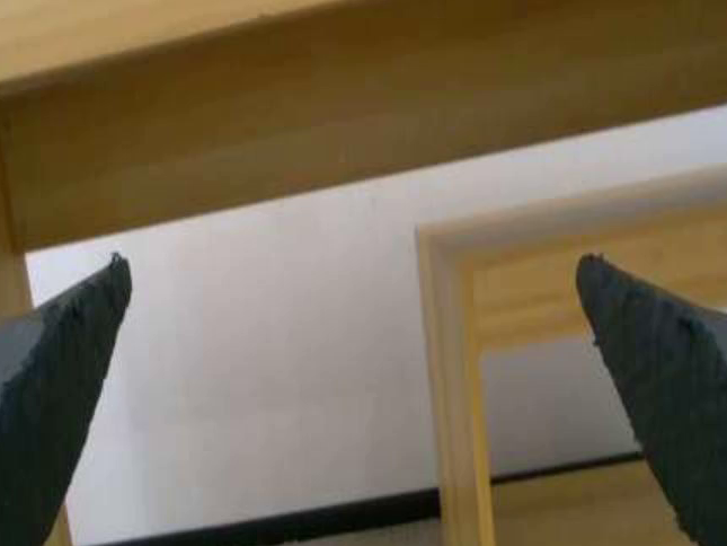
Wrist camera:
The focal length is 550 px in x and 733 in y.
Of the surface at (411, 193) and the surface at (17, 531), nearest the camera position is the surface at (17, 531).
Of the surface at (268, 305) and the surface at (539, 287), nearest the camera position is the surface at (539, 287).
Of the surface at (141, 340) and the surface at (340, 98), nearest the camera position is the surface at (340, 98).
